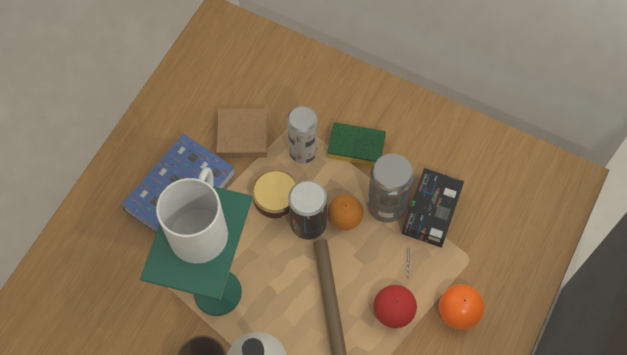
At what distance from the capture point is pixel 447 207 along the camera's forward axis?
1.547 meters

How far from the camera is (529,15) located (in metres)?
1.543

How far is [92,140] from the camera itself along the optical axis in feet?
7.861

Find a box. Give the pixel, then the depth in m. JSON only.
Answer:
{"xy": [432, 207], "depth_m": 1.547}

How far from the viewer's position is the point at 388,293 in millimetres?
1456

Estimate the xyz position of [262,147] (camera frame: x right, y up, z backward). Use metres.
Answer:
(-0.096, 0.056, -1.617)

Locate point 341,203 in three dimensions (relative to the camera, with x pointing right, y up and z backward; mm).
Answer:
(49, -46, -1530)

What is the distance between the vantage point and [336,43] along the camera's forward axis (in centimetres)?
194.1

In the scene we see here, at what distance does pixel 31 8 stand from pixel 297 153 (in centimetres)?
136.2

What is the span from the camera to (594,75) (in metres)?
1.595

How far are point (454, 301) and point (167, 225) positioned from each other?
511 mm

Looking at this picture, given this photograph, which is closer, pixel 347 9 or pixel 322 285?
pixel 322 285

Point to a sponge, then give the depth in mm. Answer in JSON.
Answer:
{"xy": [356, 143], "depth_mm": 1617}

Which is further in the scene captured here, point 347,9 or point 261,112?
point 347,9

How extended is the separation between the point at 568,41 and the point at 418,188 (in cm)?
37.5

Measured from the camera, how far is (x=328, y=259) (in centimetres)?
152.6

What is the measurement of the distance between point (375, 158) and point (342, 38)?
414 millimetres

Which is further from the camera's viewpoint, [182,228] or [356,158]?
[356,158]

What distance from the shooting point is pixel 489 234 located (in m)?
1.570
